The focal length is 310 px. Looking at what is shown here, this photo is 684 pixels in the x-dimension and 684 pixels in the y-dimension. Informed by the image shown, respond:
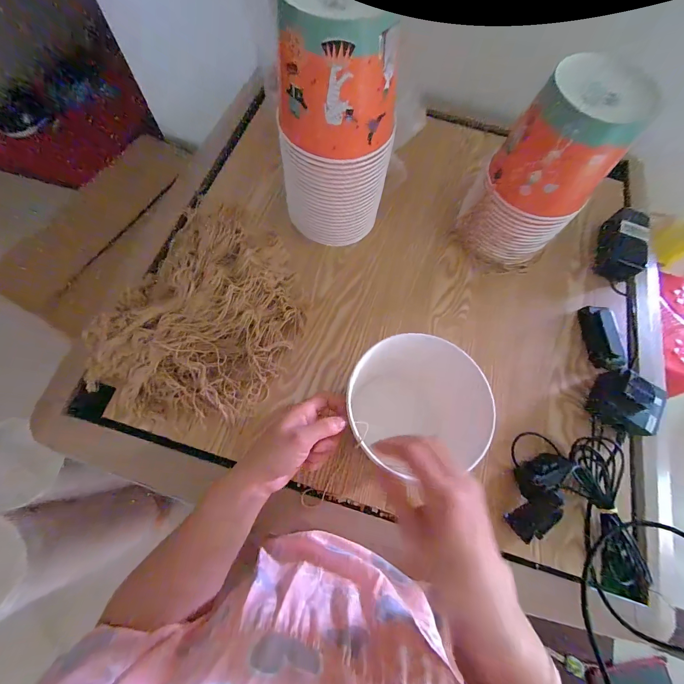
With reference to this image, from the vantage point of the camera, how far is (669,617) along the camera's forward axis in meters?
0.411

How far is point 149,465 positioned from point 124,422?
0.391 m

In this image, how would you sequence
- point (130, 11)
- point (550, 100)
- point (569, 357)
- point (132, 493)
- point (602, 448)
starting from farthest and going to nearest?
point (132, 493) > point (130, 11) > point (569, 357) > point (602, 448) > point (550, 100)

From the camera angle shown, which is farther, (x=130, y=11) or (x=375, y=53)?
(x=130, y=11)

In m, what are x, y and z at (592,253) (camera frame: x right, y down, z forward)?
(0.468, -0.166, 0.587)

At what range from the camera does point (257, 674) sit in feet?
0.762

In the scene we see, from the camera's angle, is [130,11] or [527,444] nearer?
[527,444]

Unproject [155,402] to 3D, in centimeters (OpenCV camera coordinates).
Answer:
(-26.3, 8.5, 44.4)

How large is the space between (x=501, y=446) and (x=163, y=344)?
0.505 metres

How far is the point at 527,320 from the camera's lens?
534 millimetres

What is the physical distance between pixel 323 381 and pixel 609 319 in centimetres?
49.3

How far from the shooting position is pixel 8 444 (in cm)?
55.1

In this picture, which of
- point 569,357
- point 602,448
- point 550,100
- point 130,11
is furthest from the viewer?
point 130,11

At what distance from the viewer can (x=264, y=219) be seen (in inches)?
22.84

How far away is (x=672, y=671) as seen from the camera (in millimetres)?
680

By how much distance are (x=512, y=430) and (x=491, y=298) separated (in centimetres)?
21.9

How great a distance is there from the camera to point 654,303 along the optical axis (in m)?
0.587

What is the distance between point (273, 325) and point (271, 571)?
0.315m

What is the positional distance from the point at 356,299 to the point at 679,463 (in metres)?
1.255

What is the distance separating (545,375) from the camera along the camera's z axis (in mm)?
499

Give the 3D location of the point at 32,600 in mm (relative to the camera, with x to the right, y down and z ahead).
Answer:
(-576, 481, 585)

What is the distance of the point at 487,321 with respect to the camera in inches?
20.79

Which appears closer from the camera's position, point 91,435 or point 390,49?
point 390,49
